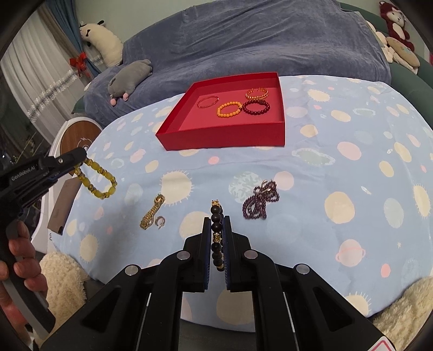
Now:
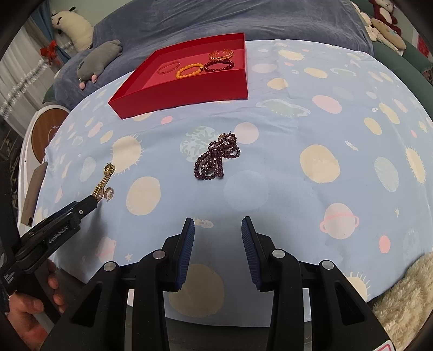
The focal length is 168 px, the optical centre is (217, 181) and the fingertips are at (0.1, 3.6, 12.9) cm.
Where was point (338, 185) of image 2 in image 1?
[352, 225]
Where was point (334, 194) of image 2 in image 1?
[348, 232]
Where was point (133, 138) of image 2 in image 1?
[184, 175]
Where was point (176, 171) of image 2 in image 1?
[225, 209]
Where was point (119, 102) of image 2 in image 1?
[166, 136]
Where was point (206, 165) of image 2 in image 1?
[252, 206]
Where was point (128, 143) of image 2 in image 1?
[178, 178]
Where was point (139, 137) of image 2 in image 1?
[189, 174]
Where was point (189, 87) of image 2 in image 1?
[234, 132]
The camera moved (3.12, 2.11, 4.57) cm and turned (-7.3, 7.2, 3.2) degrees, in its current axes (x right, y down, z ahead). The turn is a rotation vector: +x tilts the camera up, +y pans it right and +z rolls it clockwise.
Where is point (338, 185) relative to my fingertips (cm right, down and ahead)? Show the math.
Same point in image 1: (352, 225)
Lens distortion: too large to triangulate
Estimated depth ≈ 13.7 cm
Right of the camera ≈ 12.2 cm
Down from the camera ≈ 0.3 cm
From the fingertips = (right, down, depth) − fingertips = (12.2, 0.3, 13.7) − (0.1, 3.6, 12.9) = (12.1, -3.3, 0.8) cm
If I closed now, would that point be between the fingertips? no
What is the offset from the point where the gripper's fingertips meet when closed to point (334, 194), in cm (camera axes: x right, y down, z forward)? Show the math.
Same point in image 1: (348, 232)
Lens distortion: too large to triangulate
Estimated depth ≈ 13.4 cm
Right of the camera ≈ 11.3 cm
Down from the camera ≈ 1.2 cm
From the fingertips = (right, down, depth) − fingertips = (11.3, 1.2, 13.4) − (0.1, 3.6, 12.9) = (11.2, -2.4, 0.5) cm
If I closed now, would that point be between the fingertips? no
